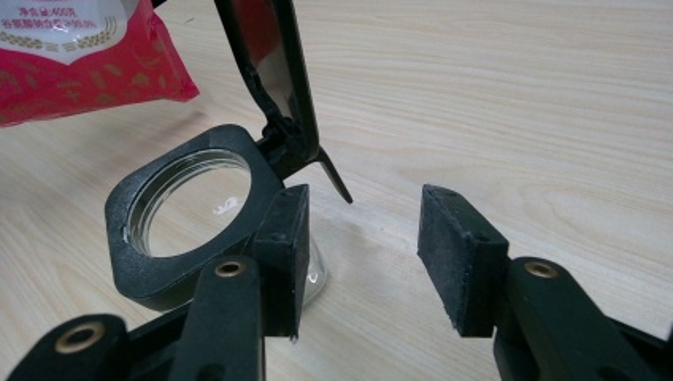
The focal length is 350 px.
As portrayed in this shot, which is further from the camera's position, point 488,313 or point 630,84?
point 630,84

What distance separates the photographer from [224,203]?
0.25 meters

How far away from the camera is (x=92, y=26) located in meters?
0.25

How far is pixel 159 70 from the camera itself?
0.29 metres

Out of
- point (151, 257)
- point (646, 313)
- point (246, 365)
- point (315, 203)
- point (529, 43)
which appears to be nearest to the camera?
point (246, 365)

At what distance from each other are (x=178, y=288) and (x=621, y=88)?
30.2 centimetres

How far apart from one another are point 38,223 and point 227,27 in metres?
0.27

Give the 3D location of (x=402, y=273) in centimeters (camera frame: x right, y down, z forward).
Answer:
(3.7, 4.7, 19.2)

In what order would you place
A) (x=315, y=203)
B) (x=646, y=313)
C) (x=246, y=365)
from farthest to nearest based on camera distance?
(x=315, y=203) > (x=646, y=313) > (x=246, y=365)

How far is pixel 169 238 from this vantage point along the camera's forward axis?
0.801 ft

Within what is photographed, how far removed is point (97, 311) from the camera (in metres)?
0.22

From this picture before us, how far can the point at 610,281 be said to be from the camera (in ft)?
0.55

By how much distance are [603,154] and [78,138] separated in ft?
1.49

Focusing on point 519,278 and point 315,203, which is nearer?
point 519,278

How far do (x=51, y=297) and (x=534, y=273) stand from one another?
294 mm

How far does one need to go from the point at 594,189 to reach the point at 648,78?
0.367 feet

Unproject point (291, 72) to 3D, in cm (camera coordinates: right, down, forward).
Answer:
(-1.1, -2.9, 8.5)

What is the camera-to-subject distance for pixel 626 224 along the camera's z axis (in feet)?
0.60

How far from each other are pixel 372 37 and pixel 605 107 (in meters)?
0.21

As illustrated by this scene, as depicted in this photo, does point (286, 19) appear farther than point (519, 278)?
Yes

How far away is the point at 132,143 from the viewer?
32.6 centimetres

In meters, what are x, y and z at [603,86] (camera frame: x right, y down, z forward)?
(0.191, -0.074, 0.244)

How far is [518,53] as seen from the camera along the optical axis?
0.941 ft
